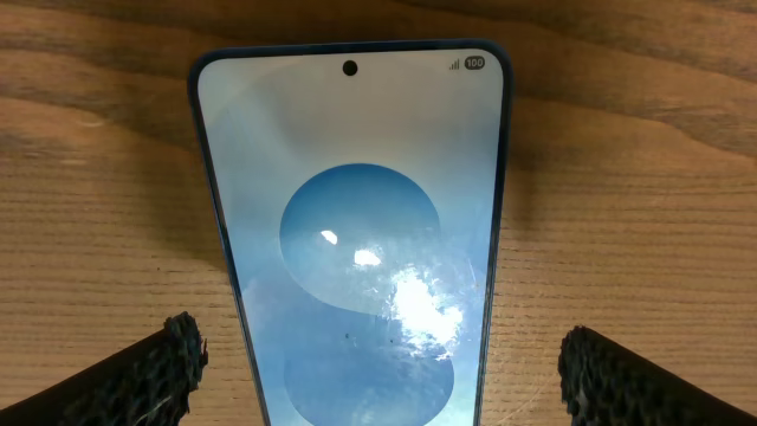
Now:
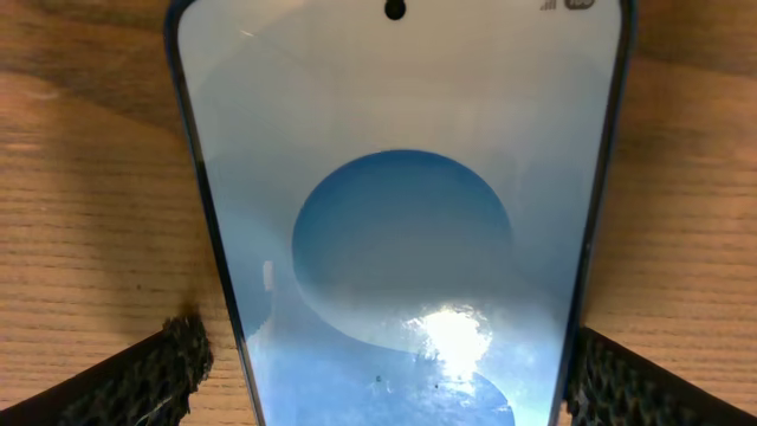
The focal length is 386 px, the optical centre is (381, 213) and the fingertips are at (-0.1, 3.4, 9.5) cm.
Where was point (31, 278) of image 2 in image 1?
[72, 264]
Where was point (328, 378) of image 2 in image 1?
[308, 335]
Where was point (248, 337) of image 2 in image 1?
[247, 305]
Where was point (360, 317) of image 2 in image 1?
[332, 287]
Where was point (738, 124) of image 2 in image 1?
[600, 143]
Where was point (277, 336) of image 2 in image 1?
[268, 303]
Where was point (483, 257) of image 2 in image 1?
[419, 240]
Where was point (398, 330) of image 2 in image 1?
[360, 297]
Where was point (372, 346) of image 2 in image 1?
[342, 309]
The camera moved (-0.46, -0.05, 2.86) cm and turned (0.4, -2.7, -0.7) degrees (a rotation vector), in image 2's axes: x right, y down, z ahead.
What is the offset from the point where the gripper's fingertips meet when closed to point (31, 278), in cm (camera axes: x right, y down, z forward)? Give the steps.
Same point in image 1: (72, 264)
Lens distortion: small
With the camera's turn undone = (72, 264) rotated by (-0.4, 2.7, 0.7) degrees = (100, 261)
Shift in x = 100 - 31 = 69 px
Pixels from centre = 100 - 381 = -281 px
Depth = (focal length · move right - pixels from centre · move ahead) / shift = (386 · (-0.46) - (-281) · 2.86) / 69 = (-177.56 - (-803.66)) / 69 = 626.1 / 69 = 9.1 cm
Right of the camera ≈ -8.4 cm
Down from the camera ≈ 1.6 cm
Offset = (right, down, depth) - fingertips = (-8.4, 1.6, 9.1) - (-0.1, 3.4, 9.5) = (-8.3, -1.8, -0.4) cm
Between the fingers? no
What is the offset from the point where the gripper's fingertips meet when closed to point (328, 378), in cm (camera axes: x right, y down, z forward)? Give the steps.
Same point in image 1: (308, 335)
Lens distortion: small
With the camera's turn undone = (308, 335) rotated by (-0.4, 2.7, 0.7) degrees = (325, 336)
Shift in y = 336 - 378 = -42 px
Pixels from centre = 336 - 213 = 123 px
Depth = (focal length · move down - pixels from centre · move ahead) / shift = (386 · (-0.05) - 123 · 2.86) / (-42) = (-19.3 - 351.78) / (-42) = -371.08 / (-42) = 8.8 cm
Right of the camera = (x - centre x) · depth / focal length = (328 - 381) · 8.8 / 386 = -1.2 cm
Down from the camera = (y - centre y) · depth / focal length = (378 - 213) · 8.8 / 386 = 3.8 cm
Offset = (right, down, depth) - fingertips = (-1.2, 3.8, 8.8) - (-0.1, 3.4, 9.5) = (-1.1, 0.4, -0.7) cm
Between the fingers? yes
